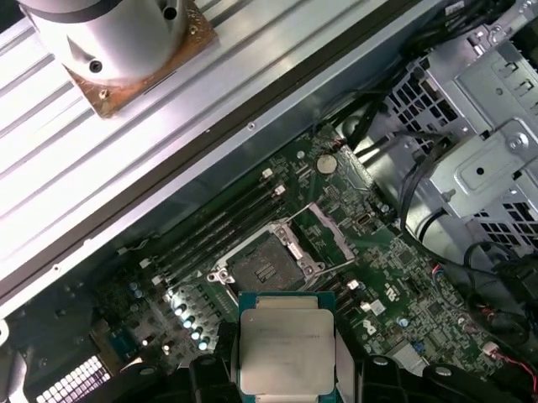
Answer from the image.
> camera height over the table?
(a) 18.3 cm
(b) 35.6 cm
b
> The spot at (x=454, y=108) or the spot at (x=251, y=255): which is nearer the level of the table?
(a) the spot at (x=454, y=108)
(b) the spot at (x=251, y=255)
b
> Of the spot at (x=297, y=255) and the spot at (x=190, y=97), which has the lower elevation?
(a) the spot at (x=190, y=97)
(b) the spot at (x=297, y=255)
a
